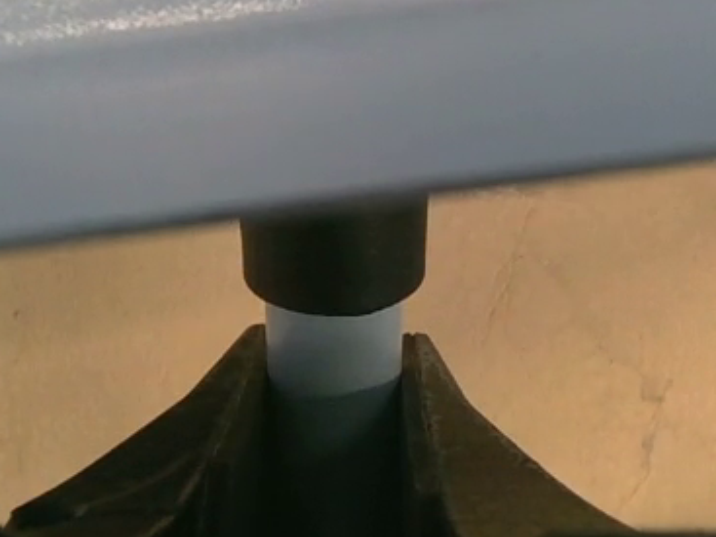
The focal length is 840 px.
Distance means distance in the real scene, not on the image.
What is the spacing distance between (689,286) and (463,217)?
108 mm

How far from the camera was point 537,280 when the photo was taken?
12.56 inches

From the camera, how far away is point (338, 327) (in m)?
0.104

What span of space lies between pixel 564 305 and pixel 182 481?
10.30 inches

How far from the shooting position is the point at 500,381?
0.322m

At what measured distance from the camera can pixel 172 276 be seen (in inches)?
10.89

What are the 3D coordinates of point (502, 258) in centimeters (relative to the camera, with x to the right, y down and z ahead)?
(5.4, -0.4, 31.3)

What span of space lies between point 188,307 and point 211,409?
18.3 cm

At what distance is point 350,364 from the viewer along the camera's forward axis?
0.106 meters

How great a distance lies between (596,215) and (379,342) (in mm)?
235

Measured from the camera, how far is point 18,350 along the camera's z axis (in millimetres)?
266

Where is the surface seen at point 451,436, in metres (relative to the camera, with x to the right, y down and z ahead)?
(0.010, 0.018, 0.094)

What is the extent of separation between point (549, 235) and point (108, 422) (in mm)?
170

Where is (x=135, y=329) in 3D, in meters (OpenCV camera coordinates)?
(-0.071, 0.019, 0.276)

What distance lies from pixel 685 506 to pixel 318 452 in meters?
0.318

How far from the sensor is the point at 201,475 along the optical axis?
0.274 feet

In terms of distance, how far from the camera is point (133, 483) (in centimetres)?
8.3

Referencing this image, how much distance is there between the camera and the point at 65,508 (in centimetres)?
7.7
